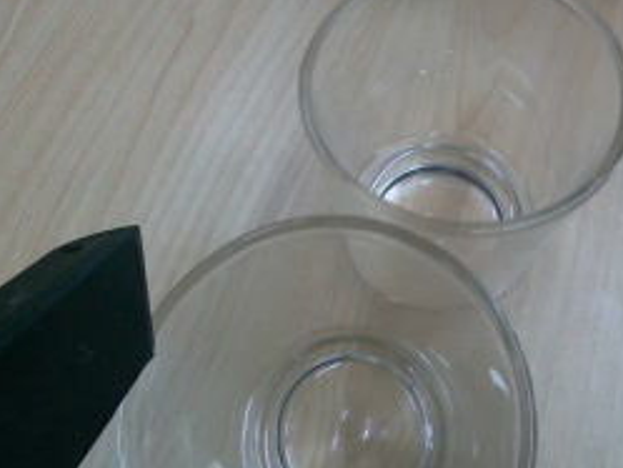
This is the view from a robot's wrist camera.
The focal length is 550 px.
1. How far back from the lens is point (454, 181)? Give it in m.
0.199
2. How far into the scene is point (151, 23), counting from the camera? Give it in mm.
249
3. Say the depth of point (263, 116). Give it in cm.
22.2
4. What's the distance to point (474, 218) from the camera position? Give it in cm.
19.3
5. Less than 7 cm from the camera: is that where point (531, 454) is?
no
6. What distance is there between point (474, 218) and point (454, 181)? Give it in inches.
0.6
